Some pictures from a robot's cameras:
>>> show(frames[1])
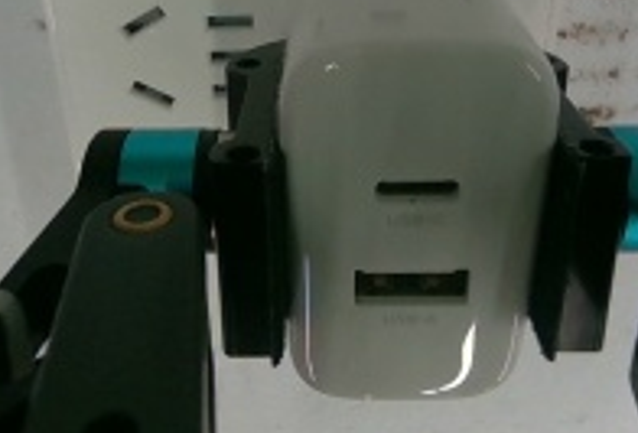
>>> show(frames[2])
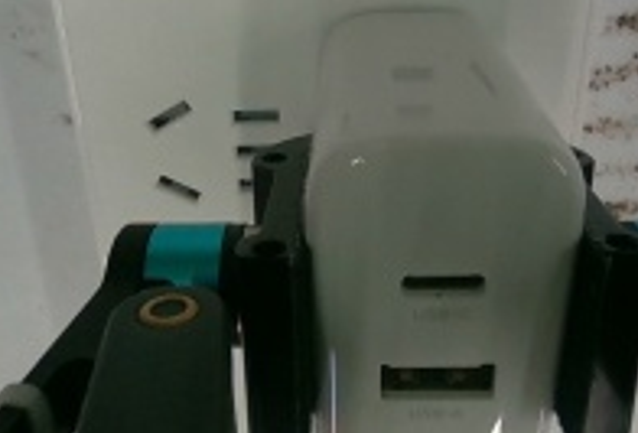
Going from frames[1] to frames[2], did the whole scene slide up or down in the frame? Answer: down
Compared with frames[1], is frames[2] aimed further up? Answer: yes
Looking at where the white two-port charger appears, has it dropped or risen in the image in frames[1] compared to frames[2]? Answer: risen
